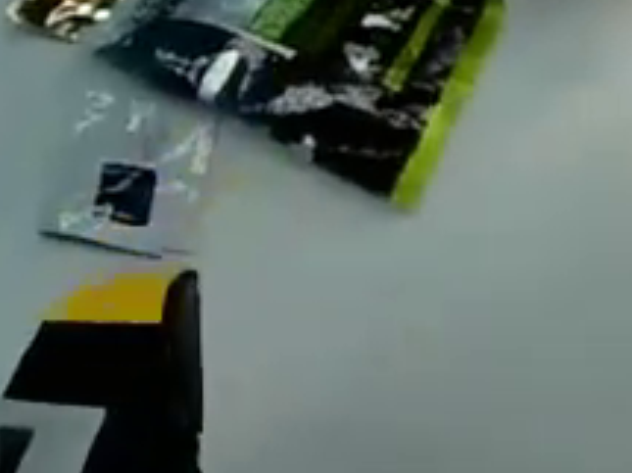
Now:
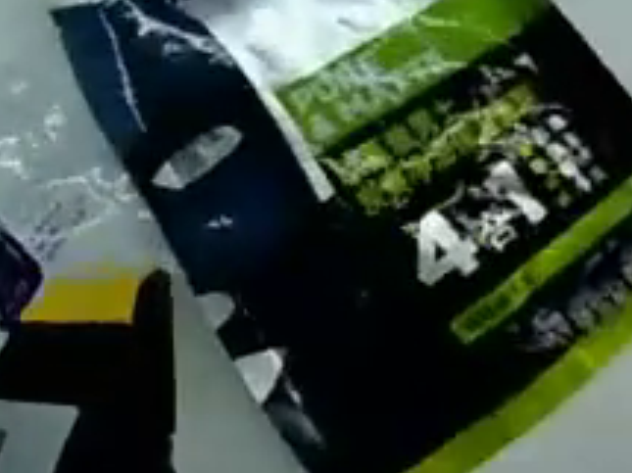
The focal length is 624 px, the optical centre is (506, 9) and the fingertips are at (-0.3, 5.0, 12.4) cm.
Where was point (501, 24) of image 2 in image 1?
out of view
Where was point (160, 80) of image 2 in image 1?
[181, 49]
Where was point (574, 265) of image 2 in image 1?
[429, 41]
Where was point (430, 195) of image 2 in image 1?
[341, 37]
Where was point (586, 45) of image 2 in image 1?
out of view
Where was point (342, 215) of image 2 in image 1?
[302, 58]
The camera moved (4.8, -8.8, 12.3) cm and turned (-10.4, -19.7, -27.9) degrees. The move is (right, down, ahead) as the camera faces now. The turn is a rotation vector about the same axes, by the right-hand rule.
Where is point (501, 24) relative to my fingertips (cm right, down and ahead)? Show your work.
In image 1: out of view, so can't triangulate
Estimated depth ≈ 16.1 cm
Right of the camera = (x - centre x) × depth / focal length = (501 - 506) × 16.1 / 624 = -0.1 cm
Down from the camera = (y - centre y) × depth / focal length = (24 - 9) × 16.1 / 624 = 0.4 cm
From the fingertips = (right, down, depth) - fingertips = (-0.1, 0.4, 16.1) - (-0.3, 5.0, 12.4) = (0.2, -4.6, 3.7) cm
Between the fingers? no
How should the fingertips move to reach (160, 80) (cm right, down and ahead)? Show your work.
In image 1: (181, 49)
Lens distortion: large, but it mostly cancels out here
With the camera's turn undone = (181, 49) rotated by (10.4, 19.7, 27.9) degrees = (452, -155)
Shift in x = 452 - 160 = 292 px
Pixels from centre = 452 - 506 = -54 px
Depth = (focal length × move right - pixels from centre × move ahead) / shift = (624 × 4.8 - (-54) × 12.3) / 292 = (2995.2 - (-664.2)) / 292 = 3659.4 / 292 = 12.5 cm
Right of the camera ≈ -7.8 cm
Down from the camera ≈ 1.6 cm
From the fingertips = (right, down, depth) - fingertips = (-7.8, 1.6, 12.5) - (-0.3, 5.0, 12.4) = (-7.5, -3.4, 0.1) cm
Between the fingers? no
